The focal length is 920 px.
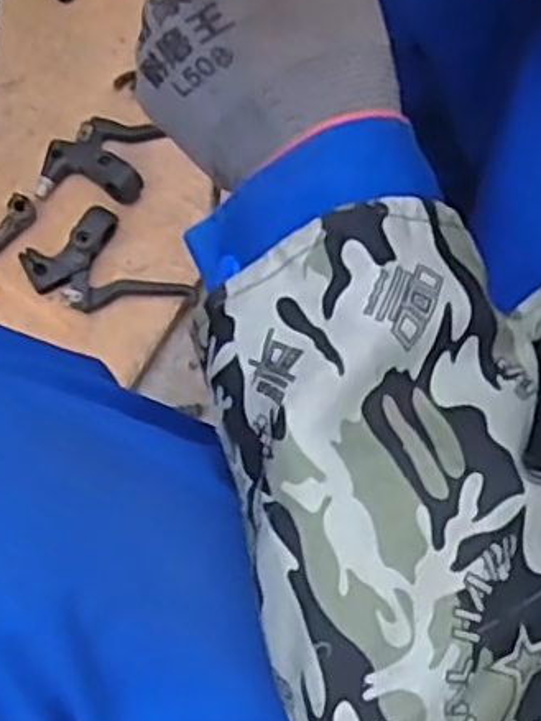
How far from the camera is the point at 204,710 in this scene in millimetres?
275

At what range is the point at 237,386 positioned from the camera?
0.955 ft

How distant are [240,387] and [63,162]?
57.8cm

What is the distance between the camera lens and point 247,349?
0.290 meters

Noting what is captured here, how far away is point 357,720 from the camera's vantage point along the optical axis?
24.0 cm

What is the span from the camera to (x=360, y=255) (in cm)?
28.1

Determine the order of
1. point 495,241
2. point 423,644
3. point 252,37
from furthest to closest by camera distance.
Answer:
point 495,241 > point 252,37 > point 423,644

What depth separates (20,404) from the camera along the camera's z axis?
0.978ft

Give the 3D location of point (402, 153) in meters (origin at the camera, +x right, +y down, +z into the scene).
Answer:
(0.044, -0.069, 0.317)

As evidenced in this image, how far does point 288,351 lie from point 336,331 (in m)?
0.017

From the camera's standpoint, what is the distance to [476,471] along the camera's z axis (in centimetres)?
25.8

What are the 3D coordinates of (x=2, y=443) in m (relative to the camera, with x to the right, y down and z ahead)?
(-0.085, 0.026, 0.285)

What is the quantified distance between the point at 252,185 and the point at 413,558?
0.143 metres

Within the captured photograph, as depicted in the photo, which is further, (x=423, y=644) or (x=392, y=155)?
(x=392, y=155)

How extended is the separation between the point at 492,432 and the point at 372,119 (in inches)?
4.53

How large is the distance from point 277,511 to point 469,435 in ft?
0.195

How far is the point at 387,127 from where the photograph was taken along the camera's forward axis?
12.47 inches

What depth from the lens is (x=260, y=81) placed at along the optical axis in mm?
308

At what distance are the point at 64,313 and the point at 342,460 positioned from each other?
1.818ft

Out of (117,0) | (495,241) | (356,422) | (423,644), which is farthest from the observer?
(117,0)

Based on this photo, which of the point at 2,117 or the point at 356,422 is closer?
the point at 356,422

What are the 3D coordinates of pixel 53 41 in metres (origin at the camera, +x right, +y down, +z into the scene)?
(-0.205, -0.299, 0.868)

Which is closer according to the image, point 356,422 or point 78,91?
point 356,422
